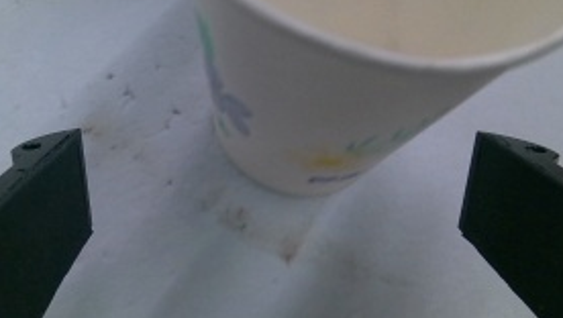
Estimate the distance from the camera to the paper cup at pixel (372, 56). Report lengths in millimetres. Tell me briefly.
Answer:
55 mm, roughly.
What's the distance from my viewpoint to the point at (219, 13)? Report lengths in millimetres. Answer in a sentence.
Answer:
It's 64 mm away.
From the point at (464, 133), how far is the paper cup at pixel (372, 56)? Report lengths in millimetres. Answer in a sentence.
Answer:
That's roughly 107 mm.
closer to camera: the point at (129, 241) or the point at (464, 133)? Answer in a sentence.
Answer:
The nearer one is the point at (129, 241).
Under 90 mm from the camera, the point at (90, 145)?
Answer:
No
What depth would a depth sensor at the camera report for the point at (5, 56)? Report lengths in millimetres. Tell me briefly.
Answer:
Approximately 135 mm.
